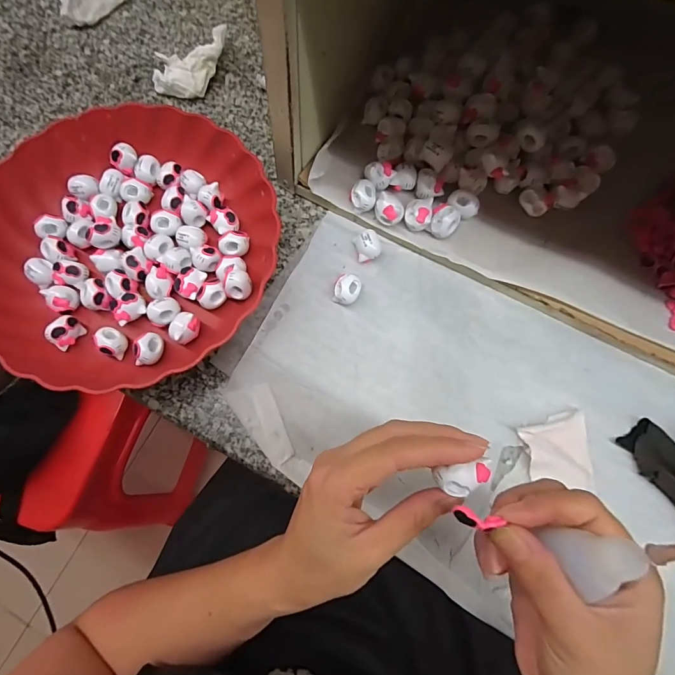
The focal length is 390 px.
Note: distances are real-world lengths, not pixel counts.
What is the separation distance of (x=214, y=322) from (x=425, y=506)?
0.22 meters

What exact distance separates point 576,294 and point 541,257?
41 mm

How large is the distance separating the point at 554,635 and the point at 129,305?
1.078ft

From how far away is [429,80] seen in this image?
0.36 metres

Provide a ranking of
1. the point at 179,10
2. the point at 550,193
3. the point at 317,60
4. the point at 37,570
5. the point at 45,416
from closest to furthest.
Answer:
the point at 317,60 → the point at 550,193 → the point at 179,10 → the point at 45,416 → the point at 37,570

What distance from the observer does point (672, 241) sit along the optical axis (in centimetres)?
34.2

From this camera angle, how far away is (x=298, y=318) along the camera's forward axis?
326mm

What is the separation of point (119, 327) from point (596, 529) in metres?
0.33

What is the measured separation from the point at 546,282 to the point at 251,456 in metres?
0.28

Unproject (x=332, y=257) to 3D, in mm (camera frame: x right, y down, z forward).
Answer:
(-6, -71, 345)

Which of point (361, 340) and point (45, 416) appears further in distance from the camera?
point (45, 416)

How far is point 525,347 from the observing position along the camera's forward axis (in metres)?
0.33

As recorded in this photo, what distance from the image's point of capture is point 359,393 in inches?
12.18

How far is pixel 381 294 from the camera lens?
33.7 cm

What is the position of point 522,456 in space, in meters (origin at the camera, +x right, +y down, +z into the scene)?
(0.138, 0.090, 0.305)

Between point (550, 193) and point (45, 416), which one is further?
point (45, 416)

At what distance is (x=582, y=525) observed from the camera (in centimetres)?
17.8

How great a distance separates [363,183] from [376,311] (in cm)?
10.7

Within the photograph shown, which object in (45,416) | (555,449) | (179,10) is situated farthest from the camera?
(45,416)

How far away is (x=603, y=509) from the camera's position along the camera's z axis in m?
0.18

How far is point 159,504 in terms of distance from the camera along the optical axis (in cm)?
70.5

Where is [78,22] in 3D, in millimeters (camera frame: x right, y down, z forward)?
(-288, -350, 411)

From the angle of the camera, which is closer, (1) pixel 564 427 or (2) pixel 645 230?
(1) pixel 564 427
